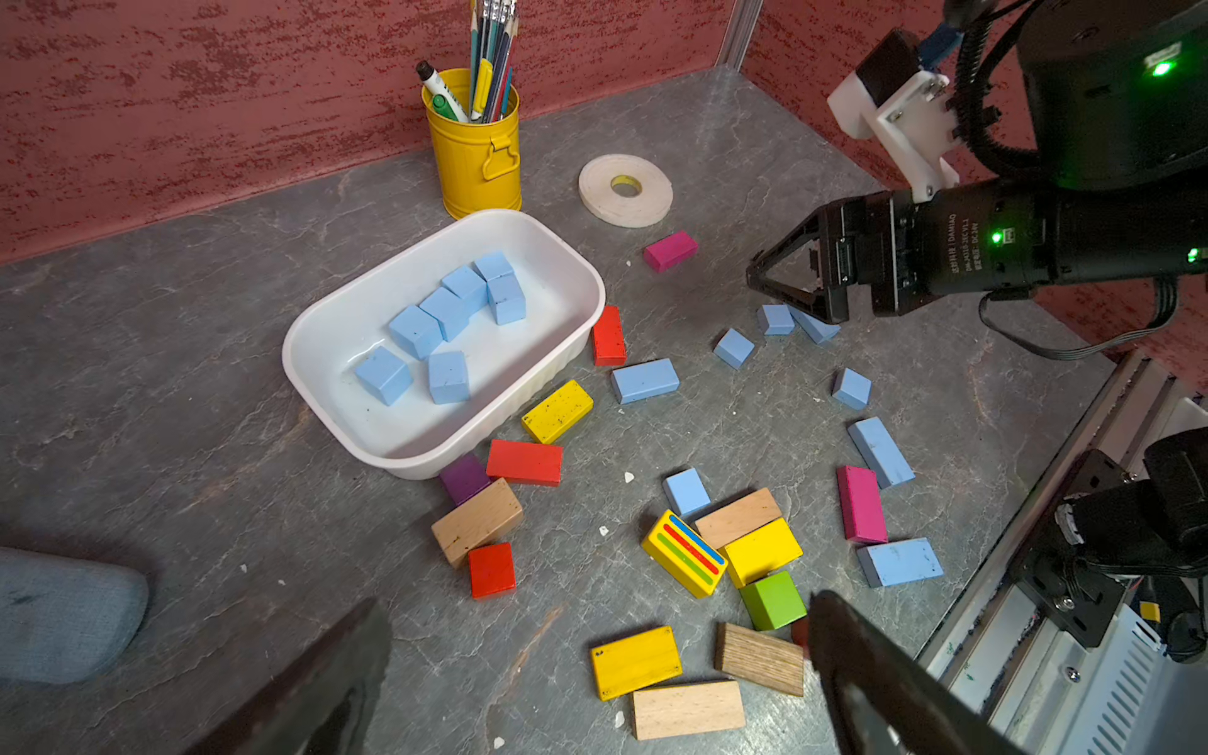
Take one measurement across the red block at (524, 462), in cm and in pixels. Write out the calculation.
Actual size: about 6.0 cm
Opposite edges: (488, 459), (561, 466)
Size in the image = sqrt((561 - 488)^2 + (466 - 459)^2) = 73 px
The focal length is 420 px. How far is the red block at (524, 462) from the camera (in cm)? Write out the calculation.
Depth = focal length * actual size / size in the image = 420 * 6.0 / 73 = 34.5 cm
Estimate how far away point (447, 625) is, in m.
0.299
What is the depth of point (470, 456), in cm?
33.0
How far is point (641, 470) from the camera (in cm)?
37.4
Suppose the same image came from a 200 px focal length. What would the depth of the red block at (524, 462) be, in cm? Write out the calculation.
Depth = focal length * actual size / size in the image = 200 * 6.0 / 73 = 16.4 cm
